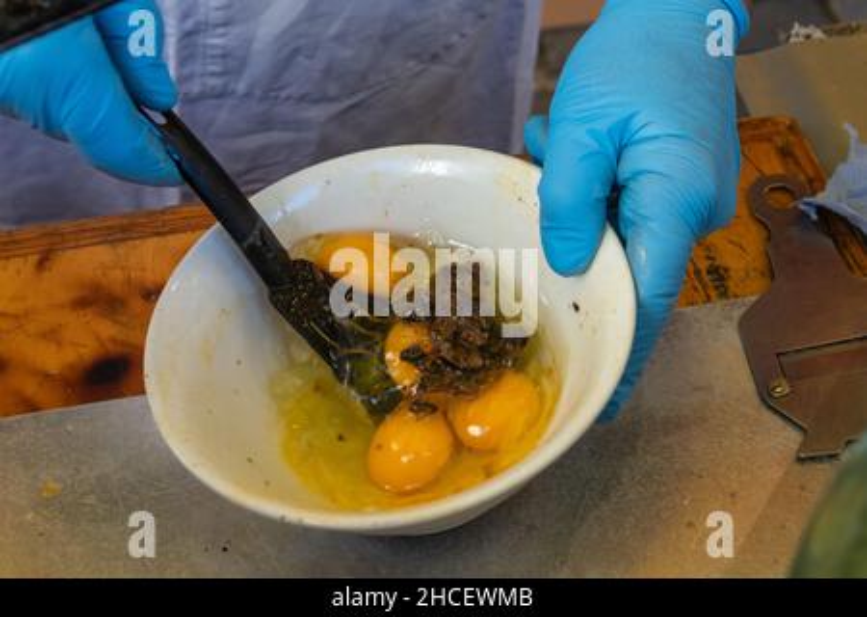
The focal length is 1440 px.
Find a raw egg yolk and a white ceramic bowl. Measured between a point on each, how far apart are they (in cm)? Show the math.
Raw egg yolk: pixel (409, 450), depth ~ 63.0 cm
White ceramic bowl: pixel (249, 340), depth ~ 66.0 cm
Difference in the image plane ~ 8.8 cm
Depth difference = 66.0 - 63.0 = 3.0 cm
Total distance = sqrt(difference in the image plane**2 + depth difference**2) = sqrt(8.8**2 + 3.0**2) = 9.3 cm
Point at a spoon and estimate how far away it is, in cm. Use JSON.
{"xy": [282, 272], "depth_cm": 64.3}
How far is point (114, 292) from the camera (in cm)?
74.7
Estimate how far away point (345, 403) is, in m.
0.670
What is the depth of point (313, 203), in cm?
67.2
